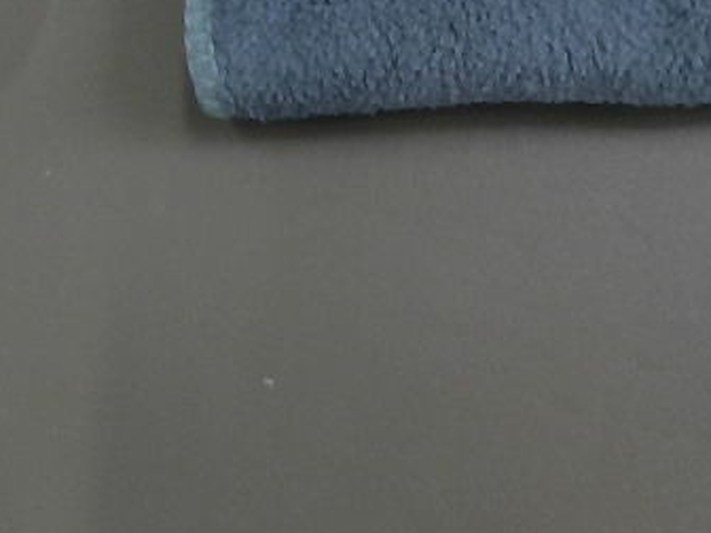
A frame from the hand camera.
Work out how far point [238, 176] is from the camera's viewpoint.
around 8.1 in
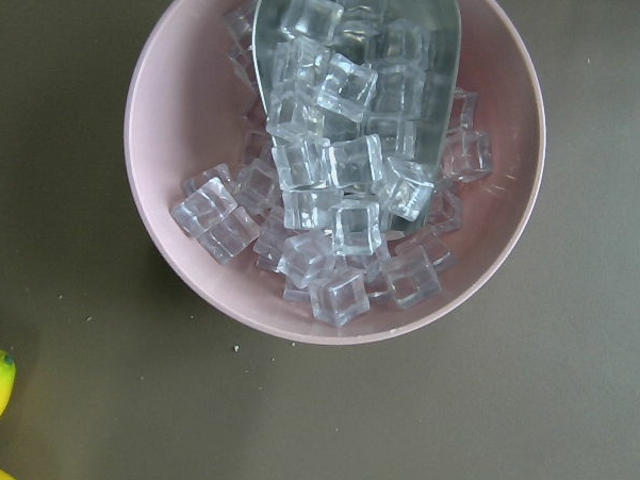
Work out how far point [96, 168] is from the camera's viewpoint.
around 13.1 in
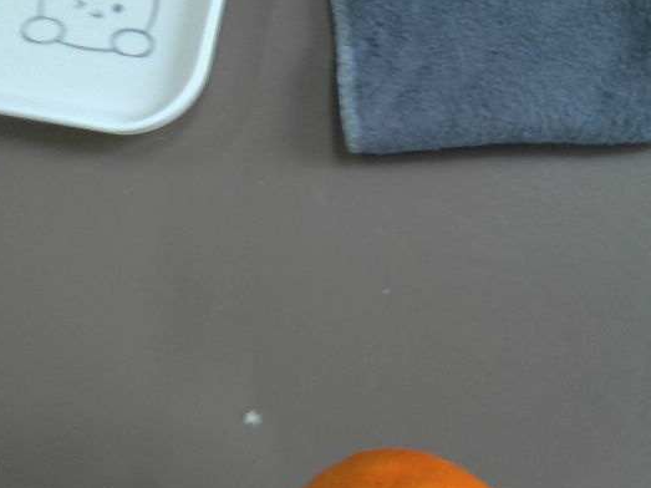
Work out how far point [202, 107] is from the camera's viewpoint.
around 9.4 in
